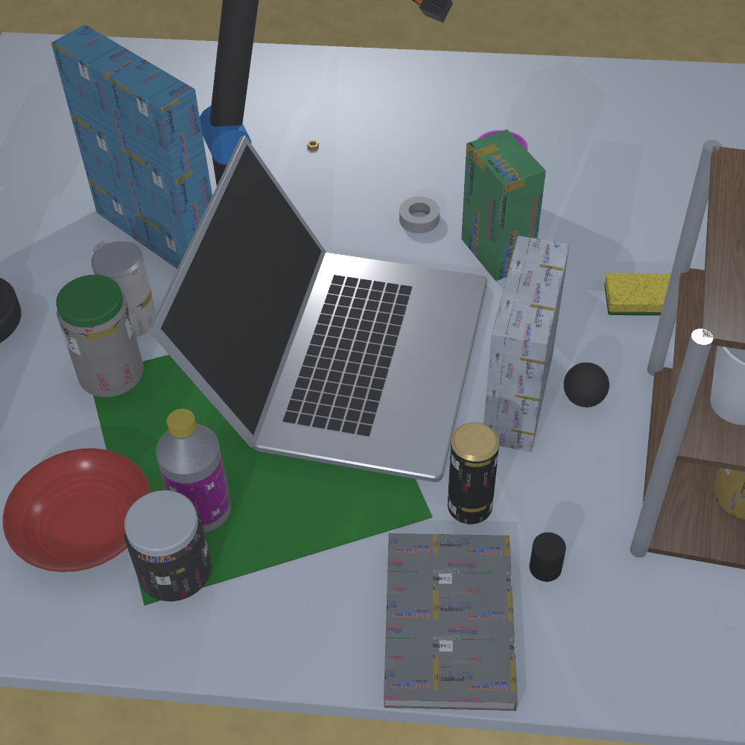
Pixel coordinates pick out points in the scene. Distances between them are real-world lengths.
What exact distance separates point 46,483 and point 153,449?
0.134 metres

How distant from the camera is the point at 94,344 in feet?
4.584

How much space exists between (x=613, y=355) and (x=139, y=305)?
0.626 meters

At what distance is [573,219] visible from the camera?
1.684 meters

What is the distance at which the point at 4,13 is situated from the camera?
363.4cm

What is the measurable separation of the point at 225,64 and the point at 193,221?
211mm

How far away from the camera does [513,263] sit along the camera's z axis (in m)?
1.342

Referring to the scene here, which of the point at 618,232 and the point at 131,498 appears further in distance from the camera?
the point at 618,232

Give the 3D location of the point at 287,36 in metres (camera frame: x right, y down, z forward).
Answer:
(-0.261, -1.031, 3.525)

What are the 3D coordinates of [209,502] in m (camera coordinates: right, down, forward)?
(-0.185, 0.148, 1.307)

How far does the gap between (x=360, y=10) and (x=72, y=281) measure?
244.4 centimetres

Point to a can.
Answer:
(472, 472)

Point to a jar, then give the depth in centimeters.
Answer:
(167,545), 120.9 centimeters

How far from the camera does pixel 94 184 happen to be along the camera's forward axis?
1657mm

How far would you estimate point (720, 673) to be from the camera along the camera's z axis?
1221 millimetres

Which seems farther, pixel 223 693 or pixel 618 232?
pixel 618 232

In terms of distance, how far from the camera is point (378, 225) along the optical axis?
1.684 meters

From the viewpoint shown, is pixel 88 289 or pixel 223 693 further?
pixel 88 289

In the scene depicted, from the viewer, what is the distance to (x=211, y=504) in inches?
51.67
